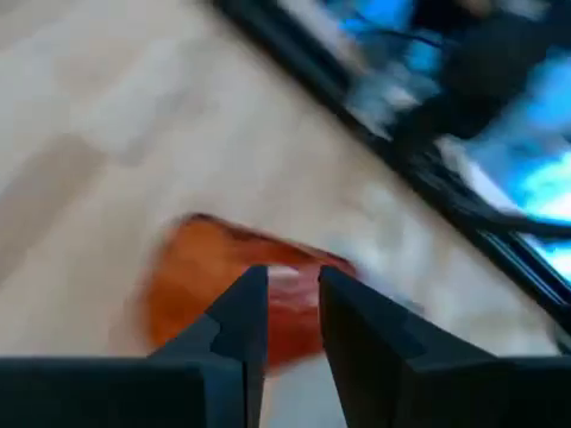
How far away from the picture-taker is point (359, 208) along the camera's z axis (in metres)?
0.406

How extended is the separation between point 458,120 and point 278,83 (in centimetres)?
18.7

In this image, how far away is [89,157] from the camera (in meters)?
0.239

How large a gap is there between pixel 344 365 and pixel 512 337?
0.515 m

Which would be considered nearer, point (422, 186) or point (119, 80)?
point (119, 80)

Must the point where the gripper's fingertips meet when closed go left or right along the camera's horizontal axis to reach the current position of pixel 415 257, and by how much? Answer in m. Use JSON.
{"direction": "right", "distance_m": 0.140}

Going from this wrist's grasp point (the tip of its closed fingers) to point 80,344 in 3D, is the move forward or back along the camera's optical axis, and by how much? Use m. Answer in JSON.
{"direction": "forward", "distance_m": 0.082}

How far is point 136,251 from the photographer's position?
23.2 centimetres

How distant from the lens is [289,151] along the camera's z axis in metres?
0.371

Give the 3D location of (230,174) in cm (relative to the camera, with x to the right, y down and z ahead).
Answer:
(-4.5, -3.2, 30.9)

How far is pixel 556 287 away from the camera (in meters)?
0.584

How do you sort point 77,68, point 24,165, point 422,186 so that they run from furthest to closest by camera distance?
point 422,186 → point 77,68 → point 24,165

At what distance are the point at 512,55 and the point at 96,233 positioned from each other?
14.76 inches

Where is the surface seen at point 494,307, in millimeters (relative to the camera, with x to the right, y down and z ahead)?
(266, 120, 504)

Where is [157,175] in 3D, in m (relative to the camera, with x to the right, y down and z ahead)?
(-0.090, -0.027, 0.266)

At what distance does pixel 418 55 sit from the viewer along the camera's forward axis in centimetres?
42.6

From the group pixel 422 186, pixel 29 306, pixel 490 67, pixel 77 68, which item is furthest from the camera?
pixel 422 186

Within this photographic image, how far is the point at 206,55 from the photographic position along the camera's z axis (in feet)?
1.158

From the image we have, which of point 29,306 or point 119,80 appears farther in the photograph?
point 119,80

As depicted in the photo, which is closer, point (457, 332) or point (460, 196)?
point (457, 332)

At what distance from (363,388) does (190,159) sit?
0.246m

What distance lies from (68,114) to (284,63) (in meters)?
0.245

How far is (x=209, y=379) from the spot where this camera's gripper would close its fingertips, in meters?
0.077

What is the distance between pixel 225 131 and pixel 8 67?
15.7 cm

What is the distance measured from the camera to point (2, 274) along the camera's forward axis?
183 millimetres

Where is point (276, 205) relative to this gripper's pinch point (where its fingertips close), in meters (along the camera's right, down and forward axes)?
(-0.012, -0.028, 0.218)

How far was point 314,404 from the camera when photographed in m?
0.267
